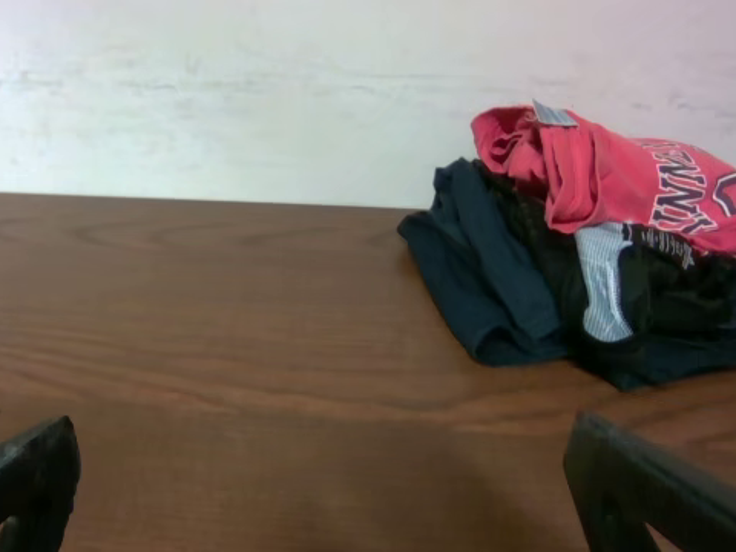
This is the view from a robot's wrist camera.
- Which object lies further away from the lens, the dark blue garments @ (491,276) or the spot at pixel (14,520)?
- That would be the dark blue garments @ (491,276).
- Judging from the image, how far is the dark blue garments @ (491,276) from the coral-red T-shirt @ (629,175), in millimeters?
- My estimate is 136 millimeters.
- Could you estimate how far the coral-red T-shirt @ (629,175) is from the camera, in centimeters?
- I'd estimate 41.2 centimeters.
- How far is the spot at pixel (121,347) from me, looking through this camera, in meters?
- 0.367 meters.
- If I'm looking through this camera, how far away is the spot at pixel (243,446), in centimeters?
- About 29.8 centimeters from the camera.
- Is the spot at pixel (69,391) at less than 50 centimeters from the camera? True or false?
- true
